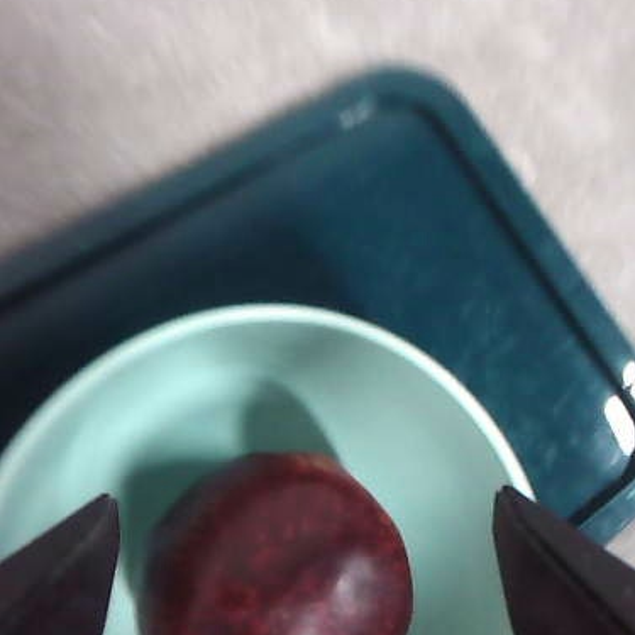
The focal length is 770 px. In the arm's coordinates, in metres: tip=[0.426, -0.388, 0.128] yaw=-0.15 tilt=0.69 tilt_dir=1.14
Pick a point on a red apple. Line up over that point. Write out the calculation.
Red apple: pixel (275, 601)
Spot straight below the gripper: (273, 524)
Error right in the picture ≈ 0.000 m
Error up in the picture ≈ -0.015 m
Picture right, in the arm's axes = (cos(yaw), sin(yaw)) = (cos(-0.15), sin(-0.15)) = (0.989, -0.149)
Picture up, in the arm's axes = (-sin(yaw), cos(yaw)) = (0.149, 0.989)
Move = error right × picture right + error up × picture up = 0.000 × (0.989, -0.149) + (-0.015) × (0.149, 0.989) = (-0.002, -0.015) m
New position = tip + move = (0.426, -0.388) + (-0.002, -0.015) = (0.424, -0.403) m
Distance to move = √((-0.002)² + (-0.015)²) = 0.015 m
Lined up to begin with (within 0.02 m)? 0.015 < 0.02, so yes
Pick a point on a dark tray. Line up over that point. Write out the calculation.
Dark tray: pixel (373, 207)
Spot straight below the gripper: (273, 524)
Error right in the picture ≈ 0.039 m
Error up in the picture ≈ 0.099 m
Picture right, in the arm's axes = (cos(yaw), sin(yaw)) = (cos(-0.15), sin(-0.15)) = (0.989, -0.149)
Picture up, in the arm's axes = (-sin(yaw), cos(yaw)) = (0.149, 0.989)
Move = error right × picture right + error up × picture up = 0.039 × (0.989, -0.149) + 0.099 × (0.149, 0.989) = (0.053, 0.092) m
New position = tip + move = (0.426, -0.388) + (0.053, 0.092) = (0.479, -0.296) m
Distance to move = √(0.053² + 0.092²) = 0.106 m
Lined up to begin with (within 0.02 m)? 0.106 ≥ 0.02, so no
